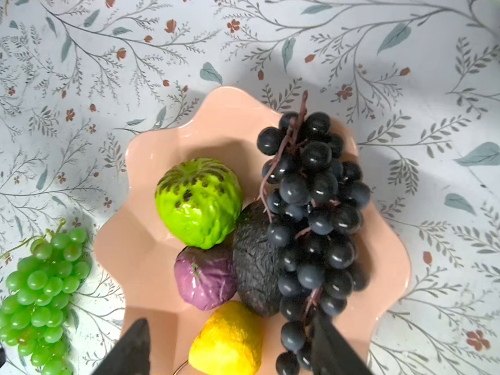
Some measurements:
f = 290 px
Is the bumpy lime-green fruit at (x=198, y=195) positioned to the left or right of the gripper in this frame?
Left, no doubt.
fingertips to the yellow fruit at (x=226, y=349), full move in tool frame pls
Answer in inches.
In the gripper frame, the offset from the fingertips to the yellow fruit at (x=226, y=349) is 0.3 in left, 4.6 in down and 2.9 in forward.
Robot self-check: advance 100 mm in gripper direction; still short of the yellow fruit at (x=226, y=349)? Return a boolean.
False
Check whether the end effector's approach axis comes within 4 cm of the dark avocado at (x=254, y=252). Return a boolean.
False
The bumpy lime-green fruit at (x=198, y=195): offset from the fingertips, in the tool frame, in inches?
You'd move 1.2 in left, 0.9 in down and 5.0 in forward.
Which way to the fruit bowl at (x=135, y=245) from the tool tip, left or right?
Left.
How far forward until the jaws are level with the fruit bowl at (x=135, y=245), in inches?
Something like 6.0 in.
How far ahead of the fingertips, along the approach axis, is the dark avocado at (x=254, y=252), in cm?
The dark avocado at (x=254, y=252) is 11.1 cm ahead.
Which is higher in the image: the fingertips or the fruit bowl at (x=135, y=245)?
The fruit bowl at (x=135, y=245) is higher in the image.
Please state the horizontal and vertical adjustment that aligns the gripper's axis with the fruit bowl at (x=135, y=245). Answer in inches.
Aligning the claw with the fruit bowl at (x=135, y=245) in the end effector's frame takes 3.8 in left and 3.6 in down.
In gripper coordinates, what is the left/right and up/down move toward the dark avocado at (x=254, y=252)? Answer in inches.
The sideways and vertical offset from the gripper's axis to the dark avocado at (x=254, y=252) is 0.5 in right and 2.4 in down.
